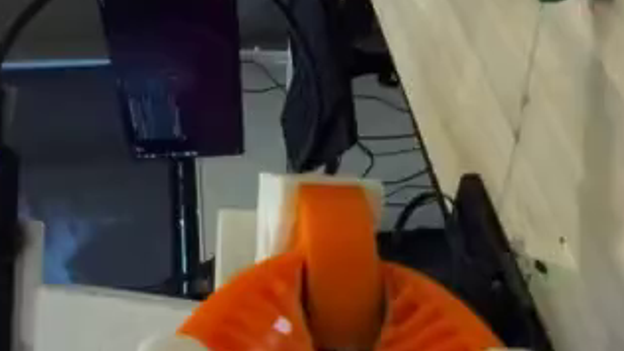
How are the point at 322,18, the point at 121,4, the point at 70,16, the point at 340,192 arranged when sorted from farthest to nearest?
the point at 70,16
the point at 121,4
the point at 322,18
the point at 340,192

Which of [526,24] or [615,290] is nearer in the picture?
[615,290]

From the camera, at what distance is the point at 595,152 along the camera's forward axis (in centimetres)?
35.6

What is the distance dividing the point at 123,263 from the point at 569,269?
2619 millimetres

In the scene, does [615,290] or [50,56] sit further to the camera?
[50,56]

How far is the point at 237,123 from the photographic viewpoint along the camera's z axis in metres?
2.087

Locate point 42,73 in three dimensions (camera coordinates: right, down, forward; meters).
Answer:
(-1.186, -0.444, 3.257)

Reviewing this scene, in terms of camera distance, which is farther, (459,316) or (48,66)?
(48,66)

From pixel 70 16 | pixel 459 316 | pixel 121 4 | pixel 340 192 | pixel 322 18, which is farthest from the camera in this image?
pixel 70 16

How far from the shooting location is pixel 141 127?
2068 mm

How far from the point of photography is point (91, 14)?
3.171 meters

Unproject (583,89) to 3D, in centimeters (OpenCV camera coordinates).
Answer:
(13.6, -4.3, 36.5)

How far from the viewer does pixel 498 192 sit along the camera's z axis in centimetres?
47.5

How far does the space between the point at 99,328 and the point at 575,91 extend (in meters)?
0.262

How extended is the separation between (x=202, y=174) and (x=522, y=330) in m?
2.536

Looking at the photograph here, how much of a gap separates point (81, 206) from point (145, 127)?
1022 millimetres

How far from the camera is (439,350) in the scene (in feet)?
0.516

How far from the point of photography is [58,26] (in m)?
3.180

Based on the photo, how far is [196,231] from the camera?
2.840 m

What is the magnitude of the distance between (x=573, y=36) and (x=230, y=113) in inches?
68.28

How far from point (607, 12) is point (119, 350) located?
0.896ft

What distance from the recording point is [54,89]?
3.220 m

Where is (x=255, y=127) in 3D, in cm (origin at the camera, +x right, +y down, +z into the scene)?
(-20.8, -17.7, 271.5)
